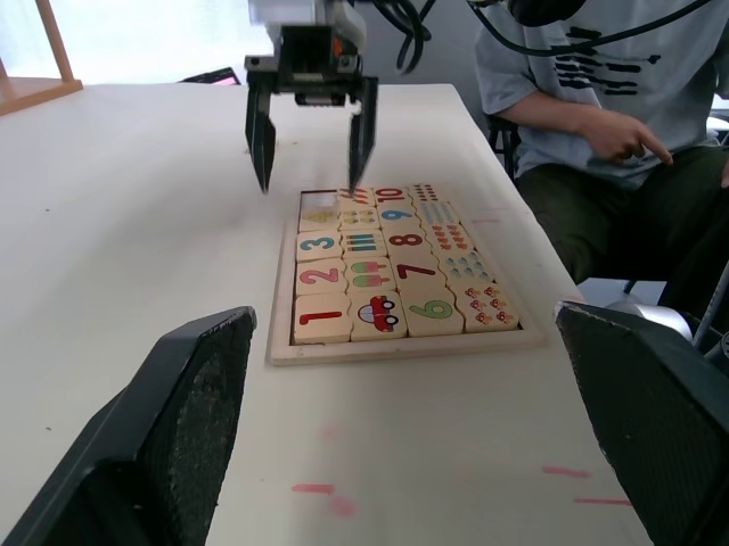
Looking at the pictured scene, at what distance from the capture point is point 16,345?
0.212 metres

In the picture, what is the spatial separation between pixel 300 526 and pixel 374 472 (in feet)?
0.101

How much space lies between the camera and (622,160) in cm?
83.6

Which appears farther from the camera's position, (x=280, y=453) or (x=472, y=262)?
(x=472, y=262)

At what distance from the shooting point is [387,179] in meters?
0.392

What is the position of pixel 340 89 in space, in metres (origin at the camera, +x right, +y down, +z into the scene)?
(-0.017, -0.135, 0.326)

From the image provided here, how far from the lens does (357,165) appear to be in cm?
33.9

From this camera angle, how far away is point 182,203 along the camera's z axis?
1.146 feet

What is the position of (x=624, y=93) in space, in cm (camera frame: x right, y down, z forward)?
(48.0, -33.2, 81.2)

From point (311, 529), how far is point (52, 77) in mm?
868

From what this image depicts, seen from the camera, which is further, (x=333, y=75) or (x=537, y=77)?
(x=537, y=77)

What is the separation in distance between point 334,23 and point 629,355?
0.275 m

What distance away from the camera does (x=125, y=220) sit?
32.5cm

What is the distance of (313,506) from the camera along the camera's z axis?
0.489 feet

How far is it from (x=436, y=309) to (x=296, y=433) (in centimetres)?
9.5

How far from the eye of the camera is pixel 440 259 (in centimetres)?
27.1

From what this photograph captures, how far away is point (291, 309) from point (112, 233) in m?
0.162

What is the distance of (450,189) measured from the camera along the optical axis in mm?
375

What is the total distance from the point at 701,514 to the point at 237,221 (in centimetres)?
30.5

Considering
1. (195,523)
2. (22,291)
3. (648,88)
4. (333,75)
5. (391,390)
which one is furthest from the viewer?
(648,88)

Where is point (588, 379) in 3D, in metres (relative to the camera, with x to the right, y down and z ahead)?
(0.045, 0.021, 0.089)

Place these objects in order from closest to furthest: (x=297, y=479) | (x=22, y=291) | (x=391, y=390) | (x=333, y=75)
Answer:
1. (x=297, y=479)
2. (x=391, y=390)
3. (x=22, y=291)
4. (x=333, y=75)

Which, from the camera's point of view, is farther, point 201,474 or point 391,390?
point 391,390
